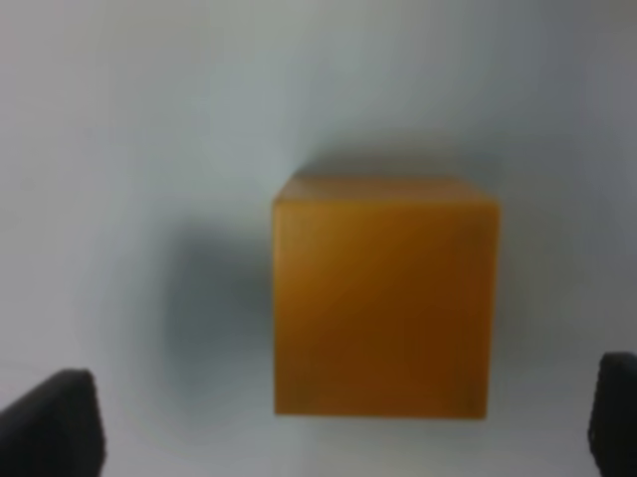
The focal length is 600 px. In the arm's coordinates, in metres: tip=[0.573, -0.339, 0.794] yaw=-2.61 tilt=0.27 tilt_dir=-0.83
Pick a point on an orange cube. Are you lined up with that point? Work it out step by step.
Orange cube: at (384, 298)
Where the gripper would land: (333, 390)
Offset right in the picture ~ 0.009 m
Offset up in the picture ~ 0.020 m
Picture right, in the arm's axes = (cos(yaw), sin(yaw)) = (cos(-2.61), sin(-2.61)) = (-0.862, -0.507)
Picture up, in the arm's axes = (-sin(yaw), cos(yaw)) = (0.507, -0.862)
Move = offset right * picture right + offset up * picture up = 0.009 * (-0.862, -0.507) + 0.020 * (0.507, -0.862) = (0.002, -0.022) m
Target = tip + move = (0.573, -0.339) + (0.002, -0.022) = (0.575, -0.361) m
Distance to move = sqrt(0.002**2 + (-0.022)**2) = 0.022 m
Lined up (within 0.02 m)? 0.022 >= 0.02, so no
